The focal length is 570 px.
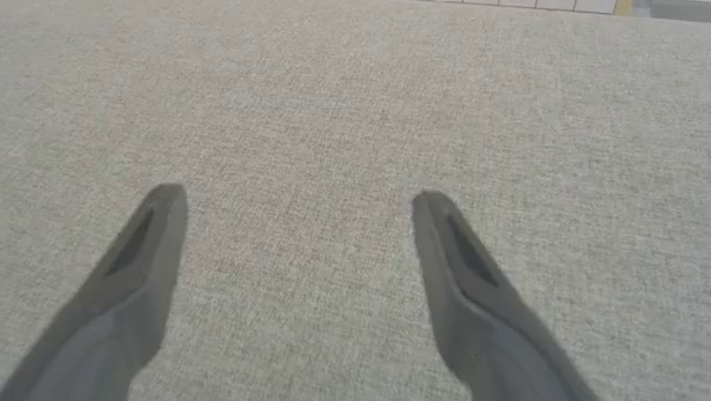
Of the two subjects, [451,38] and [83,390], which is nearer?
[83,390]

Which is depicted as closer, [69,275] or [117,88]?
[69,275]

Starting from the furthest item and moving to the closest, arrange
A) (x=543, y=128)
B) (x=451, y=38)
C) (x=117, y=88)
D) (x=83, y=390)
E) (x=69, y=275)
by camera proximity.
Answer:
(x=451, y=38) → (x=117, y=88) → (x=543, y=128) → (x=69, y=275) → (x=83, y=390)

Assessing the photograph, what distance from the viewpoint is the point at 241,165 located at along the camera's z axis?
0.698ft

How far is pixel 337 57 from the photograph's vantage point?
27.6cm

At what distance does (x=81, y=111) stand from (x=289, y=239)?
0.12 meters

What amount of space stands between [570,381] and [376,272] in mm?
105

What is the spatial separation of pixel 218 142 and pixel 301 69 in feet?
0.21

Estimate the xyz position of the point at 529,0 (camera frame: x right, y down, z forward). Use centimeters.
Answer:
(23.7, -27.3, 79.1)

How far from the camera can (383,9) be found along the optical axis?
32.5cm

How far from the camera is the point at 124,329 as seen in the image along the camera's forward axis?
0.08 meters

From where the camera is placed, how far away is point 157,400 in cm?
14.8

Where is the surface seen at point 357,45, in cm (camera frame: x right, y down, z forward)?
(0.2, -7.8, 28.4)

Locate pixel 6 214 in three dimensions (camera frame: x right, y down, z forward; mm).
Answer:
(-126, 6, 194)

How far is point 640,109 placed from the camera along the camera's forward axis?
0.24 meters

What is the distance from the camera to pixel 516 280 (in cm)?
17.6

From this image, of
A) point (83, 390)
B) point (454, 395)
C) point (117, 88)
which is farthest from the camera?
point (117, 88)

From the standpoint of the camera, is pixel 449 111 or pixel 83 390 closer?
pixel 83 390

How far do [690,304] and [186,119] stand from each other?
0.18 metres

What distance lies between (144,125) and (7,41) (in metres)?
0.14

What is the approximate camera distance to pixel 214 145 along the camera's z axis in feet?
0.73

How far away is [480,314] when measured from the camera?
0.09m

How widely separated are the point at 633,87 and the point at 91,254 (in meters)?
0.23
